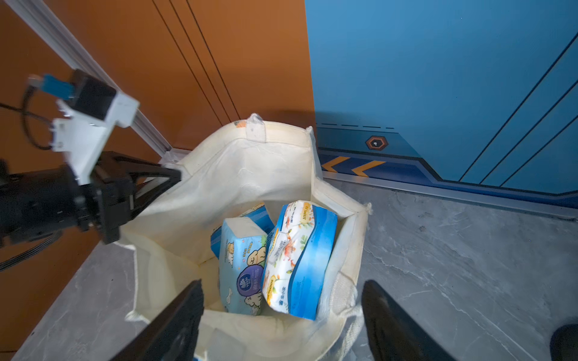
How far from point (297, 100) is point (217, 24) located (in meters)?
0.198

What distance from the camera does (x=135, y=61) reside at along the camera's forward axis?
1.675 ft

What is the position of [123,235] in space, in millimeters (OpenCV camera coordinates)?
(-195, 67, 248)

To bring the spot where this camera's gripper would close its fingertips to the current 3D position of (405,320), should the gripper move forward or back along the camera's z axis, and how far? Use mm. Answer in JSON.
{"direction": "back", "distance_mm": 26}

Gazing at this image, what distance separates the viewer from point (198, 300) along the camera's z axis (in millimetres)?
91

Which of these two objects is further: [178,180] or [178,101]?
[178,101]

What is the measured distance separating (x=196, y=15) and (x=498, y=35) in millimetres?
458

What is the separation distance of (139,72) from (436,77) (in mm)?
667

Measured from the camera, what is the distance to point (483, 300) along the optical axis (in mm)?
357

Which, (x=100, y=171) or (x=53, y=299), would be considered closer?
(x=100, y=171)

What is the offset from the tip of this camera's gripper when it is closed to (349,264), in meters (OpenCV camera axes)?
(0.075, 0.043, 0.137)

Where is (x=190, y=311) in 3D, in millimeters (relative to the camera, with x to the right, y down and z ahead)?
(-38, 52, 83)

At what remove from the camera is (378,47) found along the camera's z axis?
1.020 feet

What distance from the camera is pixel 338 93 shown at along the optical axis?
39.4 cm

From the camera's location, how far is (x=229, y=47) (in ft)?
1.294

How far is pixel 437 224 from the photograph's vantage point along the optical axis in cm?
43.9

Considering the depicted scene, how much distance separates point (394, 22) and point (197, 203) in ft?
1.305

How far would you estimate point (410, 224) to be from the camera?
0.451 m

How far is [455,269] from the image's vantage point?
0.390m

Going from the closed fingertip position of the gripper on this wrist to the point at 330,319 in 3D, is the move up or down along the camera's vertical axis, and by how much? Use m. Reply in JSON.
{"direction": "down", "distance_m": 0.097}

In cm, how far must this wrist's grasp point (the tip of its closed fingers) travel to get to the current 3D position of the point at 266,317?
23.8

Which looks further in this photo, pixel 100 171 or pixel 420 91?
pixel 420 91

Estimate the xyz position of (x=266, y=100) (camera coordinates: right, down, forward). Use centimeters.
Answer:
(-4.0, -16.7, 47.3)

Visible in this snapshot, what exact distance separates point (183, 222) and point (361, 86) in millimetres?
394

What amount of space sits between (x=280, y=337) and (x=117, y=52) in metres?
0.677

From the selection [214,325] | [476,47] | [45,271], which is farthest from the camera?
[45,271]

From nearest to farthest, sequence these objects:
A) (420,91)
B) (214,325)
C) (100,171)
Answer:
1. (100,171)
2. (214,325)
3. (420,91)
